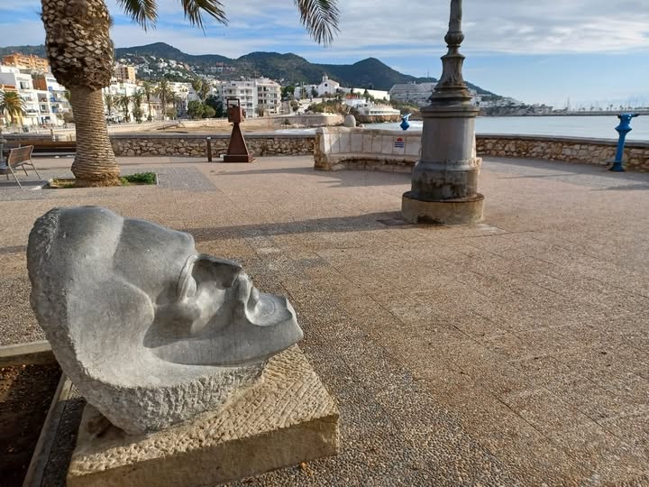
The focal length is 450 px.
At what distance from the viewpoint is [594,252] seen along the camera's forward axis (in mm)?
4758

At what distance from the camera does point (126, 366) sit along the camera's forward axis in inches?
58.4

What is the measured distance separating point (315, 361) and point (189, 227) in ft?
11.9

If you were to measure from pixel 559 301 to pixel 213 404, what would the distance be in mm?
2889

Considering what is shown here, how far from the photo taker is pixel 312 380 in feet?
6.51

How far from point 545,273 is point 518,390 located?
2.09m

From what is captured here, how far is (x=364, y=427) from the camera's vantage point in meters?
2.08

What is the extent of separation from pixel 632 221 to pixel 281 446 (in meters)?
6.27

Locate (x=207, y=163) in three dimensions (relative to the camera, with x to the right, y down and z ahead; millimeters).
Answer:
(-3644, -2491, 13898)

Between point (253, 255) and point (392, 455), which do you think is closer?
point (392, 455)

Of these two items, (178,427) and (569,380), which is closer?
(178,427)

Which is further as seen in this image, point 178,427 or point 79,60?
point 79,60

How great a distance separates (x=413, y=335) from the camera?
297 cm

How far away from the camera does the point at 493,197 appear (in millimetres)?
7926

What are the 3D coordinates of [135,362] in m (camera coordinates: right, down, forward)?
(-0.64, 0.40, 1.51)

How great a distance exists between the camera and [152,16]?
1029 centimetres

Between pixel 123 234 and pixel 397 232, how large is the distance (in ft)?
14.4

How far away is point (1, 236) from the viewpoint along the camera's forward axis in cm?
540

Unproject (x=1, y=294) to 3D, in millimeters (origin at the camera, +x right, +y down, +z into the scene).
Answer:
(-2665, 420, 3672)

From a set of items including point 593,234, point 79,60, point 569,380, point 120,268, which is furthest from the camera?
point 79,60

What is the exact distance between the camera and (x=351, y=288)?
12.5ft

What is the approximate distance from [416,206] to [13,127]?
2080 inches

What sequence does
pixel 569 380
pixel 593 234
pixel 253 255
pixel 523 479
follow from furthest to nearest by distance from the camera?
pixel 593 234
pixel 253 255
pixel 569 380
pixel 523 479
